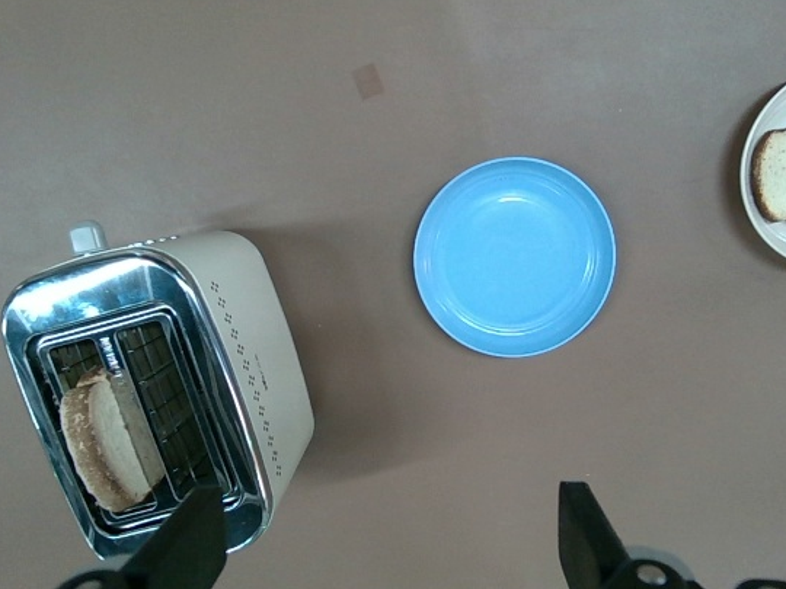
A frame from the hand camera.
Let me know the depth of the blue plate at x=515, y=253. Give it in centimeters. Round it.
57

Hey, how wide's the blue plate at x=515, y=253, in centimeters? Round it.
20

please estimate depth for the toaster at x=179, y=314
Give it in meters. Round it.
0.40

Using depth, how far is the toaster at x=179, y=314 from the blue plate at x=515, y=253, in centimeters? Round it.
32

